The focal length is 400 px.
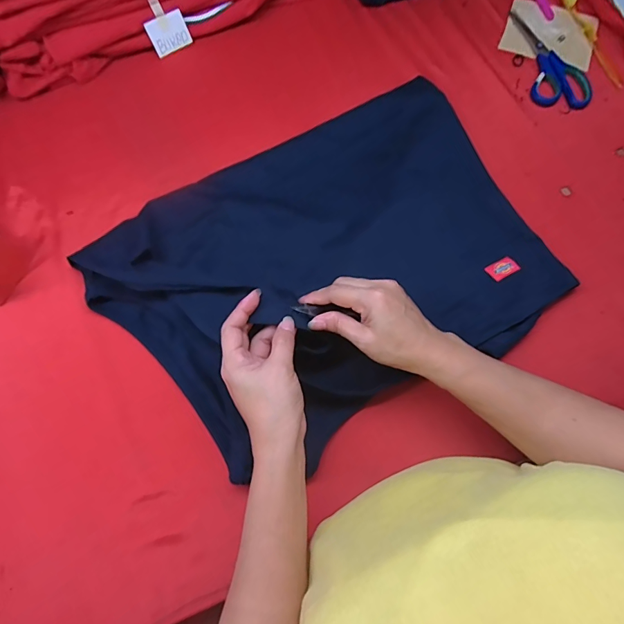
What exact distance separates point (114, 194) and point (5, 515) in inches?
15.03

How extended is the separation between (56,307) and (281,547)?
0.374m

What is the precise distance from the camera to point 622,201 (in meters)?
0.504

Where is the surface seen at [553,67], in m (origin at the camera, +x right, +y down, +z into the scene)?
(0.331, -0.335, 0.559)

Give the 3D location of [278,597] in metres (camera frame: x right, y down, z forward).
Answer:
(-0.025, 0.213, 0.288)

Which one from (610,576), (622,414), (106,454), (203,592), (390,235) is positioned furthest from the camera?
(390,235)

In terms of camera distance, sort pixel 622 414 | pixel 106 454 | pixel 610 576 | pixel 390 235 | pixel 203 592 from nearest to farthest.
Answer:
pixel 610 576
pixel 622 414
pixel 203 592
pixel 106 454
pixel 390 235

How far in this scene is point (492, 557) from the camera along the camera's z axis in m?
0.207

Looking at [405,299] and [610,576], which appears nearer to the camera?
[610,576]

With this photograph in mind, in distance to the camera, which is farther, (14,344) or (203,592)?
(14,344)

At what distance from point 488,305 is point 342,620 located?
0.341 meters

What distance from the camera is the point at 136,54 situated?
57.9 cm

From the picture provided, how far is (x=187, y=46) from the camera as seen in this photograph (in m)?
0.585

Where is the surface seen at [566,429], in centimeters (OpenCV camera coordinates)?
(20.6, 9.5, 31.9)

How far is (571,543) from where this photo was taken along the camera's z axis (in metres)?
0.195

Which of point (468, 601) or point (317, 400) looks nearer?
point (468, 601)

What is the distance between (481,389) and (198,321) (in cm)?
29.2

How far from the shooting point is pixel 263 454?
0.315 metres

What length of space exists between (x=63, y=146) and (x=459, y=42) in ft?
1.888

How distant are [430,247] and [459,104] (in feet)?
0.770

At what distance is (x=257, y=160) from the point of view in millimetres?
515

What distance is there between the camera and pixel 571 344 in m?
0.444

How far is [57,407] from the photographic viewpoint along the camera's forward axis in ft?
1.422
